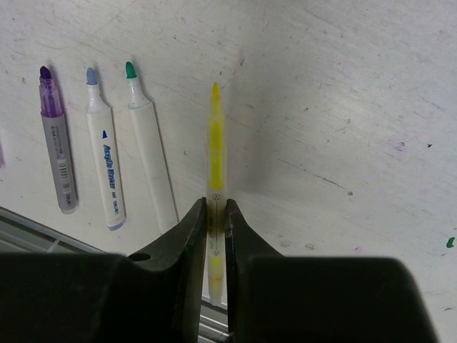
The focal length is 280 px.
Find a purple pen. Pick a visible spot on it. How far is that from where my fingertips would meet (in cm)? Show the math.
Where the fingertips would meet: at (216, 206), depth: about 14.9 cm
Purple pen: at (53, 117), depth: about 15.0 cm
Ahead = object depth - fingertip depth = 15.0 - 14.9 = 0.1 cm
Right of the fingertips: about -8.8 cm
Down from the fingertips: about -4.8 cm
Straight-line distance = sqrt(ahead^2 + right^2 + down^2) = sqrt(0.1^2 + (-8.8)^2 + (-4.8)^2) = 10.0 cm
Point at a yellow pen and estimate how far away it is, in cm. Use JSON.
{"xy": [216, 151], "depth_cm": 12.1}
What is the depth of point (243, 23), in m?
0.109
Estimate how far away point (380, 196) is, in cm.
14.2
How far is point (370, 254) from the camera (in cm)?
16.7
